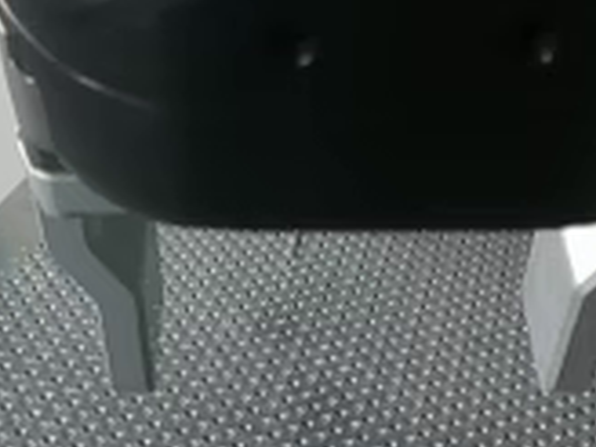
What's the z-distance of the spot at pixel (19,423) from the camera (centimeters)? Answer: Approx. 73.5 cm
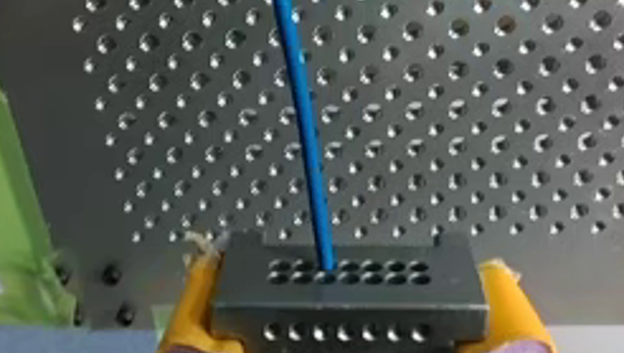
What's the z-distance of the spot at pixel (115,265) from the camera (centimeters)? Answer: Approx. 41.6 cm
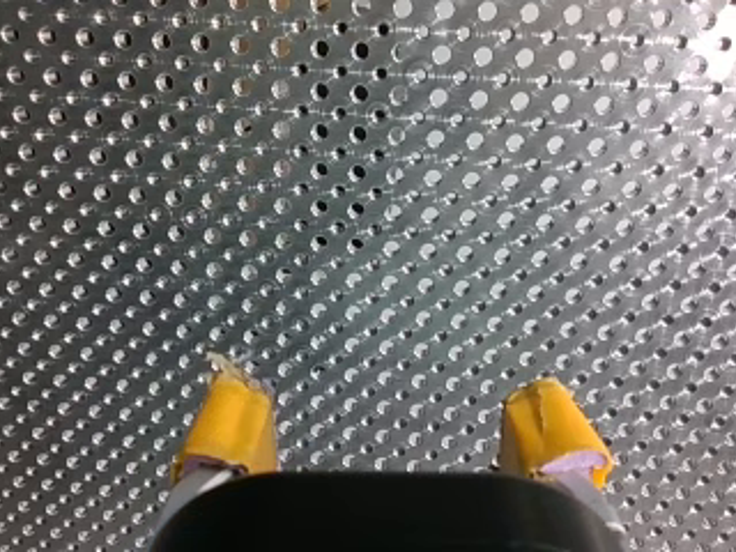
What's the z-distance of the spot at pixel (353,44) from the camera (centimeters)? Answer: Approx. 33.7 cm
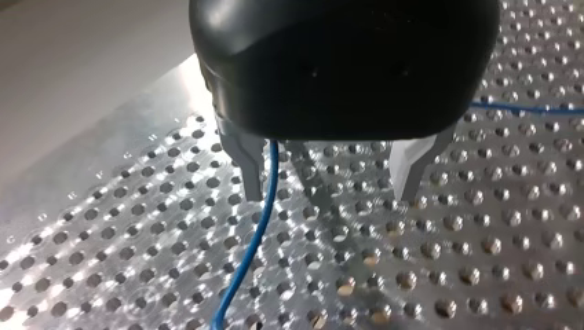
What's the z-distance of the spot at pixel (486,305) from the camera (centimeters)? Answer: Approx. 18.3 cm
